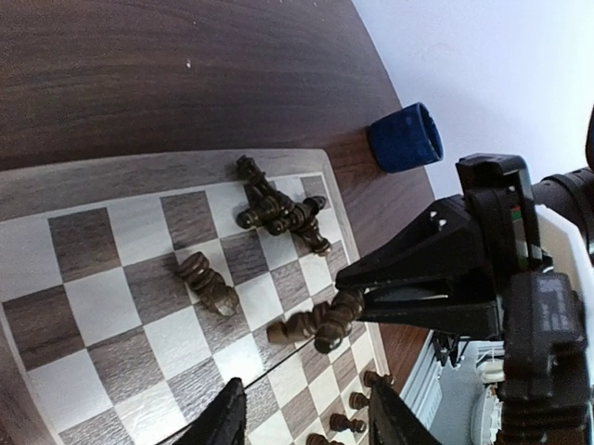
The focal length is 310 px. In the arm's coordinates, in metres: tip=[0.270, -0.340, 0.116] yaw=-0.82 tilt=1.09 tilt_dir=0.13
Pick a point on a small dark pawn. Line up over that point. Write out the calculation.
Small dark pawn: at (339, 421)
Spot straight below the gripper: (308, 393)
Gap right in the image ~ 0.125 m
Gap up in the image ~ -0.043 m
Image right, in the arm's axes = (cos(yaw), sin(yaw)) = (cos(-0.82), sin(-0.82)) = (0.682, -0.731)
Image up, in the arm's axes = (-sin(yaw), cos(yaw)) = (0.731, 0.682)
Move = gap right * image right + gap up * image up = 0.125 * (0.682, -0.731) + (-0.043) * (0.731, 0.682) = (0.054, -0.121) m
New position = tip + move = (0.270, -0.340) + (0.054, -0.121) = (0.324, -0.461) m
Distance to move = sqrt(0.054**2 + (-0.121)**2) = 0.133 m
Already lined up (within 0.02 m)? 0.133 >= 0.02, so no
